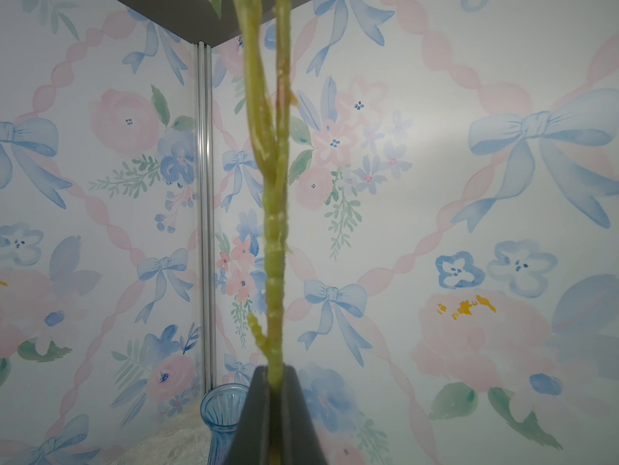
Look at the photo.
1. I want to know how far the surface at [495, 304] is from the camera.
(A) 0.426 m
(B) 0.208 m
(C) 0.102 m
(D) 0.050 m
(A)
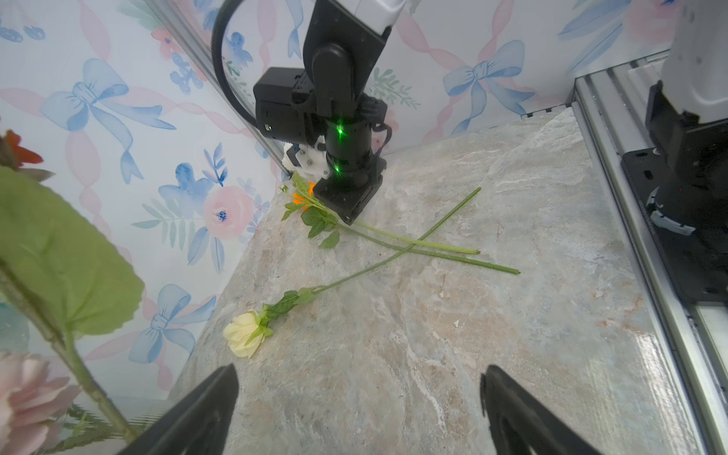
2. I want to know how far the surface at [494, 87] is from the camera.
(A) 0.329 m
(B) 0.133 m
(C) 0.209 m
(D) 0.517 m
(D)
